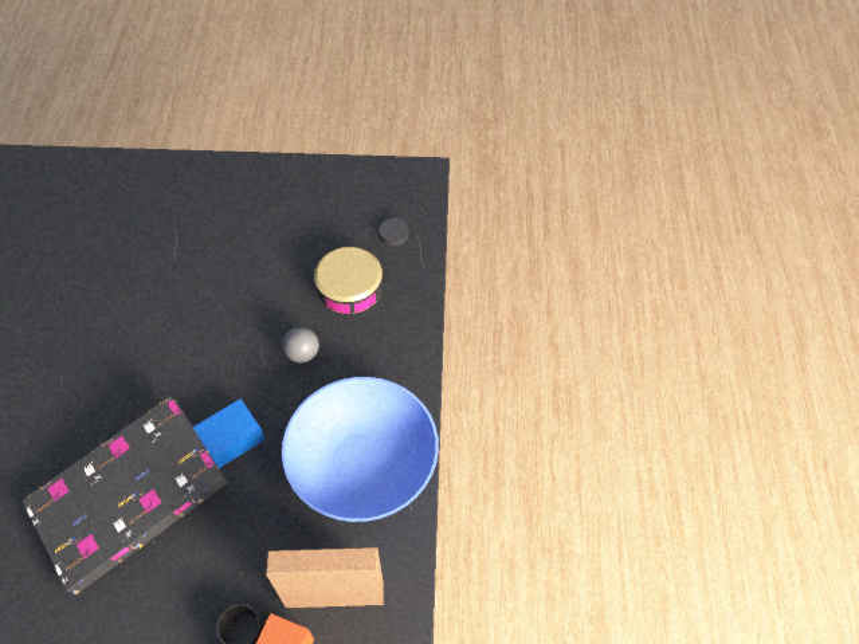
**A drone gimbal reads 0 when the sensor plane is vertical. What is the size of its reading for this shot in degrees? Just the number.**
58

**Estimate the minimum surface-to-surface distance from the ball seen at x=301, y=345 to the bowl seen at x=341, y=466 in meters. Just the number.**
0.061

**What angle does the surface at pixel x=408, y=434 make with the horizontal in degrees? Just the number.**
39

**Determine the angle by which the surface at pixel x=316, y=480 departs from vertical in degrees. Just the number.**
53

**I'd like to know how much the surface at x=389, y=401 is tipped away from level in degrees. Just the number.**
53

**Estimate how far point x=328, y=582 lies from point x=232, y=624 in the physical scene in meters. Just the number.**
0.136

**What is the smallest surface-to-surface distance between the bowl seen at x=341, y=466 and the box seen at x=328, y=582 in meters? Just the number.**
0.052

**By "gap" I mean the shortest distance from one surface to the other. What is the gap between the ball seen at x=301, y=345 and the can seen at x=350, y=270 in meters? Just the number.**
0.048

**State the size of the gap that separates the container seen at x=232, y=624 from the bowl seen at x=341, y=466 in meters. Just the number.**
0.111

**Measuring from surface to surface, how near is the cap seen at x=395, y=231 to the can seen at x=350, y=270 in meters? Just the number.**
0.040

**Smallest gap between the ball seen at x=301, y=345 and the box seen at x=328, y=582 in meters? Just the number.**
0.260

